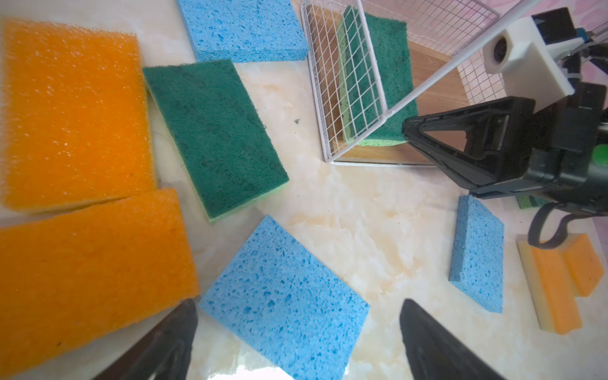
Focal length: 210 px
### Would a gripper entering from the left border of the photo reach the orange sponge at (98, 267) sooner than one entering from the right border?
yes

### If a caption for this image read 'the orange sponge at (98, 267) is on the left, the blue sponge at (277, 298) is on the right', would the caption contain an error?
no

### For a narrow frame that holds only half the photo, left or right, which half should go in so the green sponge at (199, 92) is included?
left

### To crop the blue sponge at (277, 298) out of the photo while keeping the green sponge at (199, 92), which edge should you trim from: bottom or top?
bottom

